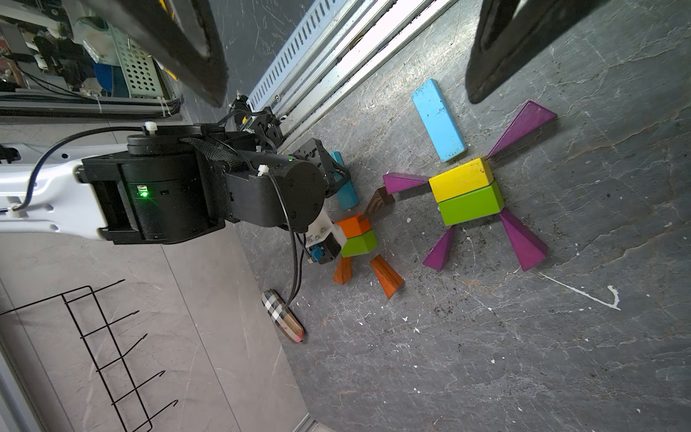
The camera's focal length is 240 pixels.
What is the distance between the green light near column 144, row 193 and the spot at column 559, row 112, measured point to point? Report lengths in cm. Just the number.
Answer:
36.3
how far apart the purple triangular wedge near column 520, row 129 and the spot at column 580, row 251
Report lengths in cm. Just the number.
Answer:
13.4
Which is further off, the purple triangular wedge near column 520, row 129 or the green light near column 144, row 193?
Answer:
purple triangular wedge
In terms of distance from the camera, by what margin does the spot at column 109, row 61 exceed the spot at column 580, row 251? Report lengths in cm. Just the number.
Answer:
43.2
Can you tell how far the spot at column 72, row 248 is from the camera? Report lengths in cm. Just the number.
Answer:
53.2
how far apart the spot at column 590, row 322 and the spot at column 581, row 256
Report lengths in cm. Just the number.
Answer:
7.1
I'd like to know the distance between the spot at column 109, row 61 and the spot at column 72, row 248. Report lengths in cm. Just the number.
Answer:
50.5
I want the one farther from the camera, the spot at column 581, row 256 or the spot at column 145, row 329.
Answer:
spot at column 145, row 329
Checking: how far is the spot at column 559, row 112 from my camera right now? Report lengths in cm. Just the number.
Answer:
22.7
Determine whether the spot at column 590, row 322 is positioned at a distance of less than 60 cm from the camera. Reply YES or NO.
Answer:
YES
